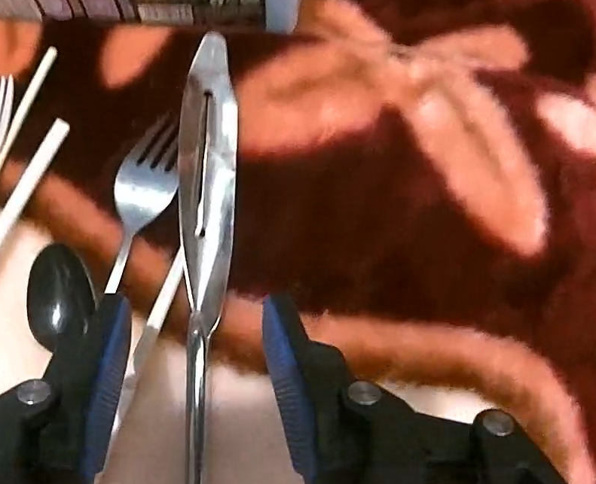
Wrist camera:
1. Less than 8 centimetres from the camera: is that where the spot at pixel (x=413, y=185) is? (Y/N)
N
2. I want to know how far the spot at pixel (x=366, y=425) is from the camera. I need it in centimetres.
about 8.1 centimetres
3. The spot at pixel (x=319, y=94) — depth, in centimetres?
about 17.9 centimetres
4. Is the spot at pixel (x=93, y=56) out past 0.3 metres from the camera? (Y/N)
N
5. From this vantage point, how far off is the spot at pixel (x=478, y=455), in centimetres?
about 7.5 centimetres
